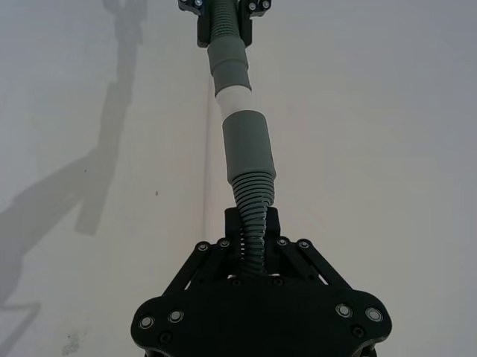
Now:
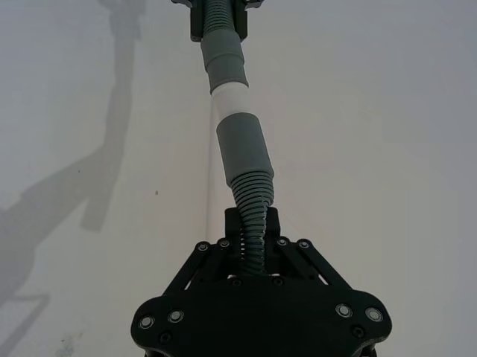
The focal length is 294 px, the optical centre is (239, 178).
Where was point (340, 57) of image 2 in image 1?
[334, 63]
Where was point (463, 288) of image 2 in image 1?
[451, 284]
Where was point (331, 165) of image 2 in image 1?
[325, 167]
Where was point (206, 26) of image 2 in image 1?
[213, 33]
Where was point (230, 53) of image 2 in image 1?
[237, 59]
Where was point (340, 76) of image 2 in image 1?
[334, 81]
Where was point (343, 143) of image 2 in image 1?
[337, 146]
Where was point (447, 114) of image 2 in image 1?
[435, 119]
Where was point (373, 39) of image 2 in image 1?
[365, 46]
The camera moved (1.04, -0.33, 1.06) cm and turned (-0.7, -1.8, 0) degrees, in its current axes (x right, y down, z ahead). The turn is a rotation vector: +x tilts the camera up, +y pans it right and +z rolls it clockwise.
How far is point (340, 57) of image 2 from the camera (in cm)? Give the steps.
In image 1: (334, 63)
Lens distortion: small
Without the rotation = (334, 63) rotated by (0.7, 1.8, 0) degrees = (345, 58)
Shift in x = 345 − 340 = 5 px, too small to triangulate
Estimated depth ≈ 44.3 cm
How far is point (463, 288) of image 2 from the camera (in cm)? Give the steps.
In image 1: (451, 284)
Lens distortion: small
Without the rotation = (451, 284) rotated by (0.7, 1.8, 0) degrees = (464, 282)
Shift in y = 282 − 288 = -6 px, too small to triangulate
Estimated depth ≈ 38.0 cm
